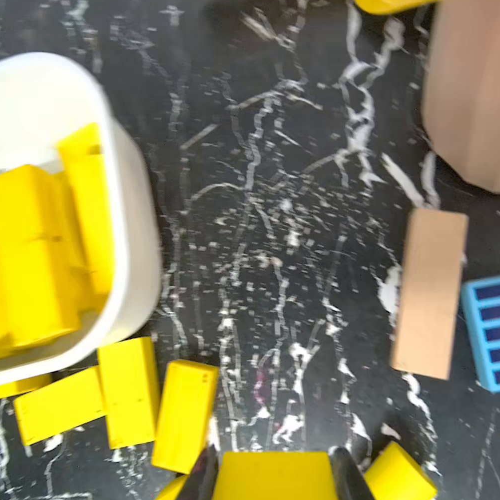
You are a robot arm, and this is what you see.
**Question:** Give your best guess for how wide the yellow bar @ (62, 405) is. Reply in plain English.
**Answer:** Around 29 mm, I'd say.

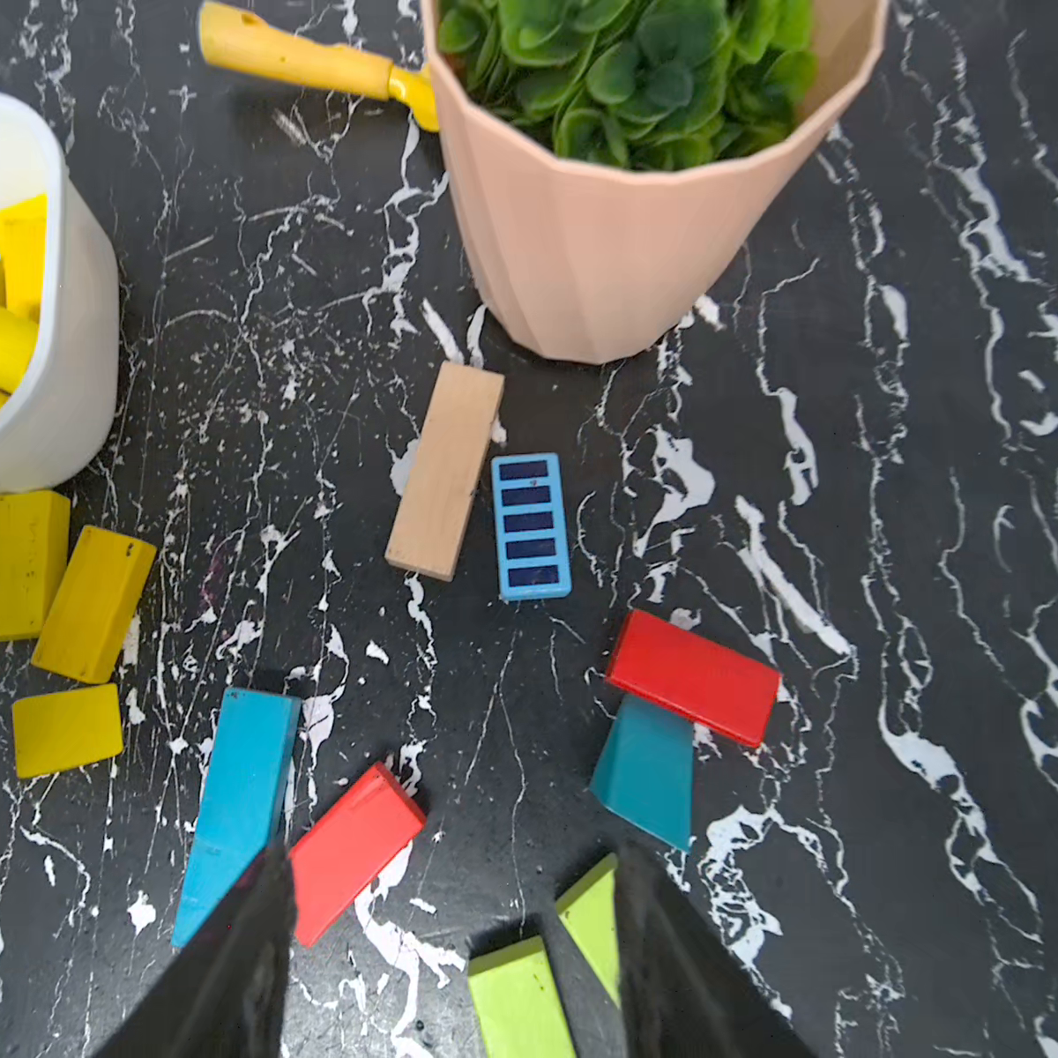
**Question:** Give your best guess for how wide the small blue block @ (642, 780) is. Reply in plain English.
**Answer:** Around 34 mm, I'd say.

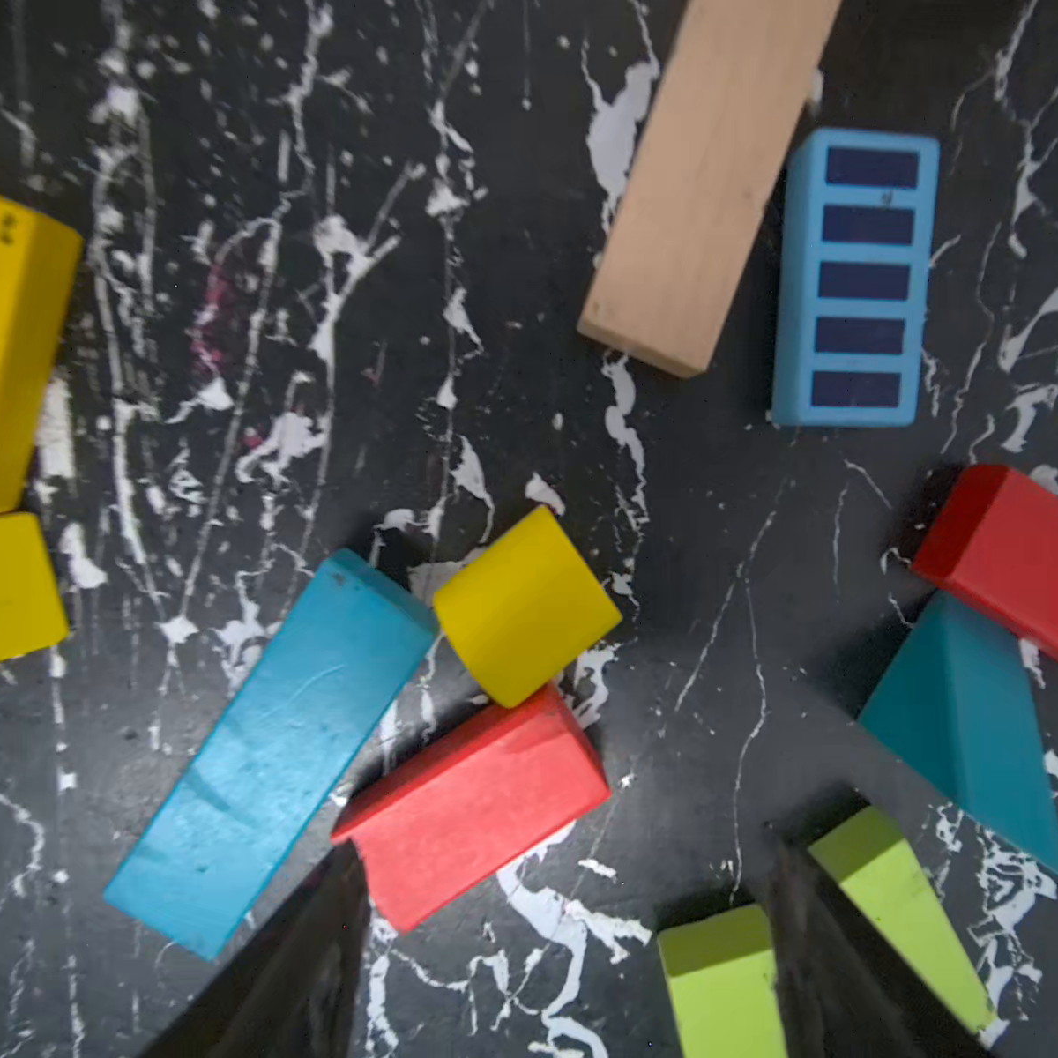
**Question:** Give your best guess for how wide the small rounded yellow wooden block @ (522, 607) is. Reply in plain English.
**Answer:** Around 31 mm, I'd say.

